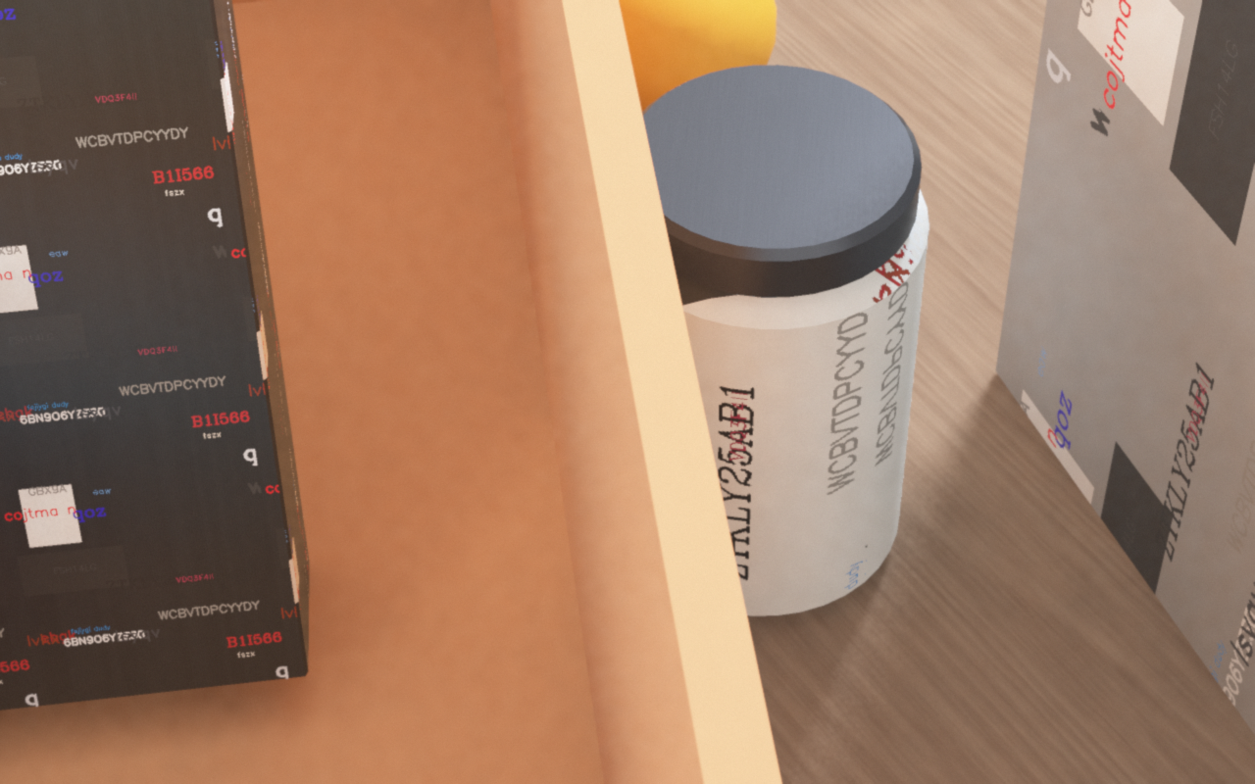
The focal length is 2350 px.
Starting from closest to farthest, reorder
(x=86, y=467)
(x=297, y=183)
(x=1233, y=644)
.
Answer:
(x=86, y=467), (x=1233, y=644), (x=297, y=183)

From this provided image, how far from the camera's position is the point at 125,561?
1.814 ft

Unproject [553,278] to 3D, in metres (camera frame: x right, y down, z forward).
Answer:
(-0.018, -0.027, 0.564)

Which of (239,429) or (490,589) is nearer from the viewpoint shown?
(239,429)

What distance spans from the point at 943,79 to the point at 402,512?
0.25m

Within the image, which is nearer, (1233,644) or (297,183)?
(1233,644)

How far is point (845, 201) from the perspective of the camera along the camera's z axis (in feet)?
1.73

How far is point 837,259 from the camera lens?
20.50 inches

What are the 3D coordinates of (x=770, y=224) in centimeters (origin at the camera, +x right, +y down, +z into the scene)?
(3.2, -3.7, 52.3)

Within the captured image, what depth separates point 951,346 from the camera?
2.223 feet

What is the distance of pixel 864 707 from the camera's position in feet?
1.93

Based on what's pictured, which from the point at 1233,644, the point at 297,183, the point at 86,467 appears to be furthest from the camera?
the point at 297,183

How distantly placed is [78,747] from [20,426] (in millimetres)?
92

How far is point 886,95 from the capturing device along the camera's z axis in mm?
757

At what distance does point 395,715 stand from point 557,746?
42 mm

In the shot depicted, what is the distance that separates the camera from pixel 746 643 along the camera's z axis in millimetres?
327

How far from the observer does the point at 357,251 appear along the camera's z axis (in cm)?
70.5

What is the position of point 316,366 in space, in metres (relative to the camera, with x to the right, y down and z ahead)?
(-0.089, -0.007, 0.672)

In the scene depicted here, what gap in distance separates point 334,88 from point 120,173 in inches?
10.04

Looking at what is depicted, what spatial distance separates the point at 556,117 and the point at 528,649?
0.17 m

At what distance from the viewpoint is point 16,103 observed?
1.642ft

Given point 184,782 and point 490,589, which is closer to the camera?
point 184,782

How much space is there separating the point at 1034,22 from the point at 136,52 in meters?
0.38
